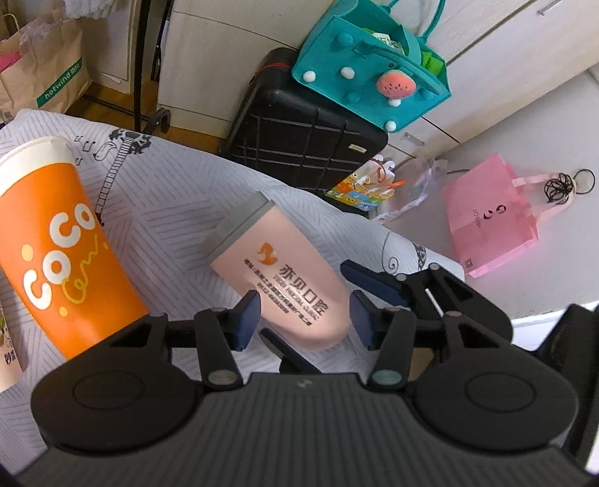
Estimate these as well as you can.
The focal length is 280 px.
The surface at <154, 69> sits 84.1 centimetres from the camera.
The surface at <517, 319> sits 59.0 centimetres from the camera.
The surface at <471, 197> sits 76.9 centimetres from the camera.
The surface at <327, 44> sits 43.0 centimetres from the camera.
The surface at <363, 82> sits 50.2 centimetres from the camera.
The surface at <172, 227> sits 19.2 centimetres from the camera.
